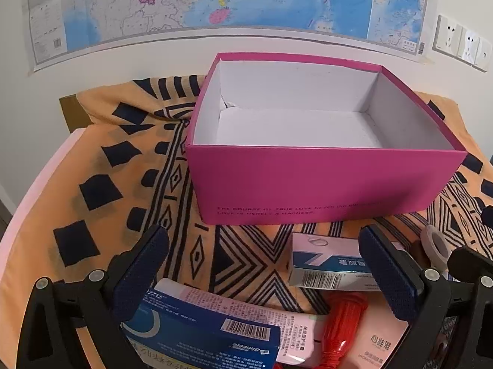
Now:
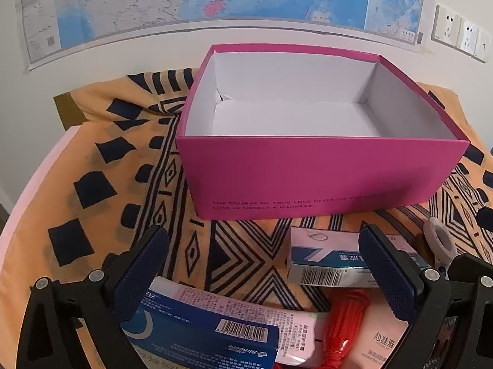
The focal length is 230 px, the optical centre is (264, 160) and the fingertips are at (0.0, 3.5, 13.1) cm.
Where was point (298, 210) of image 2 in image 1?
[300, 216]
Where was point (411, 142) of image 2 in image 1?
[409, 154]
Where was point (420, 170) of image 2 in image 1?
[418, 179]
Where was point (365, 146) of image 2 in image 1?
[365, 157]
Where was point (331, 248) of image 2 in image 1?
[330, 253]
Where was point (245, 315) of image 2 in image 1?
[248, 315]
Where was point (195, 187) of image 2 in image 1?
[200, 193]
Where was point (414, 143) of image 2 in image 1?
[413, 154]
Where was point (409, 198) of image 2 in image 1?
[407, 205]
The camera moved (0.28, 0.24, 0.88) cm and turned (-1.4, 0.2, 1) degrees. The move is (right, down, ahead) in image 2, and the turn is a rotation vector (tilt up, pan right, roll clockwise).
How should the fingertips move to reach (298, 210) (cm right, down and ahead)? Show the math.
Same point in image 1: (300, 216)
Lens distortion: small
Corrected for the turn = (300, 216) rotated by (1.4, -0.2, -1) degrees = (300, 209)
Shift in x = 300 - 298 = 2 px, too small to triangulate
Depth by eye ≈ 22.0 cm
Right of the camera ≈ 3.4 cm
Down from the camera ≈ 4.9 cm
Offset = (right, down, depth) - fingertips = (3.4, 4.9, 22.0) - (0.0, 3.5, 13.1) = (3.4, 1.4, 8.9) cm
Between the fingers? no
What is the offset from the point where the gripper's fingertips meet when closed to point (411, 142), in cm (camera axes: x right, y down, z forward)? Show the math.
Same point in image 1: (409, 154)
Lens distortion: too large to triangulate
Depth by eye ≈ 16.6 cm
Right of the camera ≈ 12.5 cm
Down from the camera ≈ -1.5 cm
Offset = (right, down, depth) - fingertips = (12.5, -1.5, 16.6) - (0.0, 3.5, 13.1) = (12.5, -5.0, 3.5) cm
Between the fingers? no
